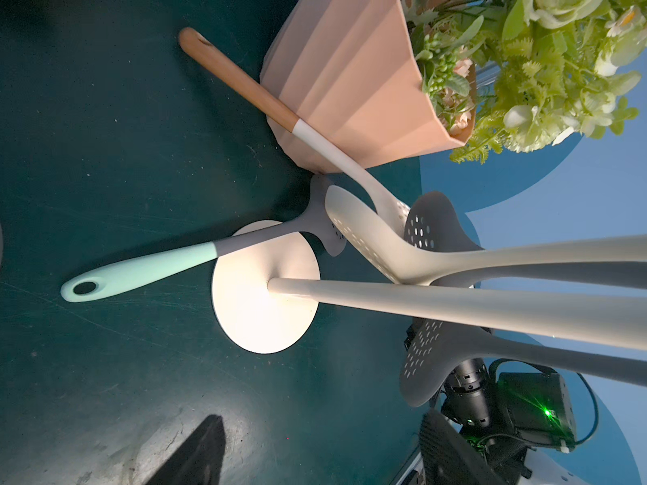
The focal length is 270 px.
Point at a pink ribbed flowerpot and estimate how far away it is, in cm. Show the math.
Location: (339, 64)
Opposite edges: (329, 139), (409, 38)
Size in pixels = √((409 − 329)² + (139 − 38)²) = 129 px
True size ≈ 10.4 cm
Depth = focal length × true size ÷ size in pixels = 270 × 10.4 ÷ 129 = 21.8 cm
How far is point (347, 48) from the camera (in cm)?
20.8
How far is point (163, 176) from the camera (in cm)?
23.7
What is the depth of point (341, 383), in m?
0.397
